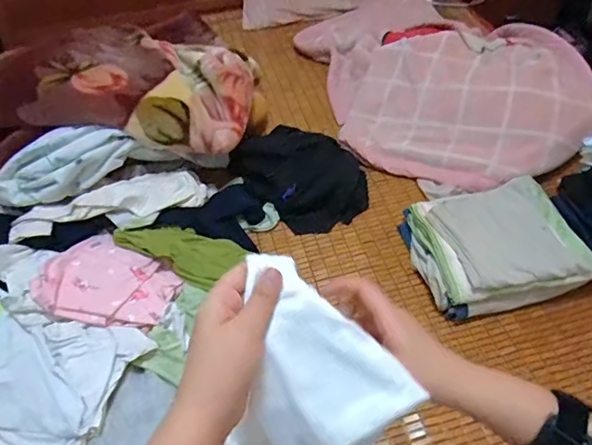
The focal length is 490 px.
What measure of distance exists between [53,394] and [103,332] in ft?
0.427

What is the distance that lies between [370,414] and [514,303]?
0.689 m

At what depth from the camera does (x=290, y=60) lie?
1.710 meters

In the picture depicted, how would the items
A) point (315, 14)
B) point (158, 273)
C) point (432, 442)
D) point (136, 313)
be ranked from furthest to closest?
point (315, 14), point (158, 273), point (136, 313), point (432, 442)

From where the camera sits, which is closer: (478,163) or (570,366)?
(570,366)

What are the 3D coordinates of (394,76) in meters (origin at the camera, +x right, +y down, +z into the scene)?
(0.275, -0.407, 1.355)

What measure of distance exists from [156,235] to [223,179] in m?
0.302

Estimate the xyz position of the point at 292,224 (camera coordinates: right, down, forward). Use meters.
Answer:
(-0.008, 0.004, 1.170)

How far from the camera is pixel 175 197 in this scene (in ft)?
3.701

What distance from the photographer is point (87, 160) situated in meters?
1.072

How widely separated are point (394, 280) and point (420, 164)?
340 mm

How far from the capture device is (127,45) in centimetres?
127.1

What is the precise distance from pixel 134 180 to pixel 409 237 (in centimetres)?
63.8

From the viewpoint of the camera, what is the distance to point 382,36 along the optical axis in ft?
5.184

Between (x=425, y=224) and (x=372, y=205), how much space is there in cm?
17.8

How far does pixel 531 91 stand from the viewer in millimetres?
1204

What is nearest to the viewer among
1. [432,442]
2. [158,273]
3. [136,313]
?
[432,442]

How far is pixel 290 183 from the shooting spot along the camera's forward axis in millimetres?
1197

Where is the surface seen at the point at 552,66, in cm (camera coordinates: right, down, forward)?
(68.2, -41.5, 129.1)

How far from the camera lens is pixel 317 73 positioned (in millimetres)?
1646

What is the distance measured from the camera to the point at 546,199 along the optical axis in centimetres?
107.0

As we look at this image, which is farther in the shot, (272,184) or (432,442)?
(272,184)
